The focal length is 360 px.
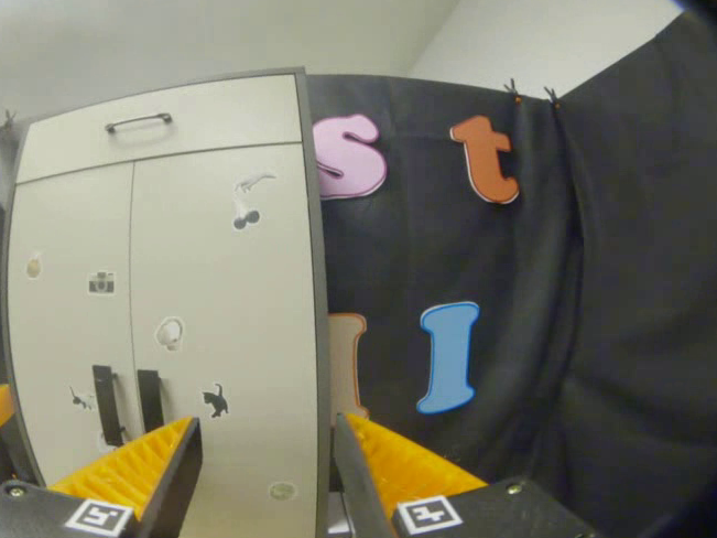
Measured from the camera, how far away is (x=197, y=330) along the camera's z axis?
0.406m

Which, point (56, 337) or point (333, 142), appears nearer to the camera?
point (56, 337)

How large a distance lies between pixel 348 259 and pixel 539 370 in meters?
0.603

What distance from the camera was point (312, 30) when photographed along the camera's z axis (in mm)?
1395

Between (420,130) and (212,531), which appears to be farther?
(420,130)

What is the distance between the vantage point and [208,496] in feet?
1.266

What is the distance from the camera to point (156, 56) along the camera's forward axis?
116.4cm

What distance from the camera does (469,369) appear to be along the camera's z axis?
778 mm

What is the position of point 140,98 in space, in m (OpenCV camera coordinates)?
(-0.339, -0.330, 0.438)

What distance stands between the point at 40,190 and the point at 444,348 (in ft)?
2.847

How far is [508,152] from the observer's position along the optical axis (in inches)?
33.24

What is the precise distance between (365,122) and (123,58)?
1.258m

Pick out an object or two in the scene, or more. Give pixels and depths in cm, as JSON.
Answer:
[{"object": "cabinet", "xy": [178, 330], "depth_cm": 40.2}]

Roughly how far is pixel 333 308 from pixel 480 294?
0.344 meters

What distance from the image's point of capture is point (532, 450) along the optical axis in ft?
2.736

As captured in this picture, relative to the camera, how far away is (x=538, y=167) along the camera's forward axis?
84.6 cm

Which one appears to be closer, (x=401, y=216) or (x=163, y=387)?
(x=163, y=387)

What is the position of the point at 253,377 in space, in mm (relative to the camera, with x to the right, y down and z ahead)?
(-128, 158, 414)
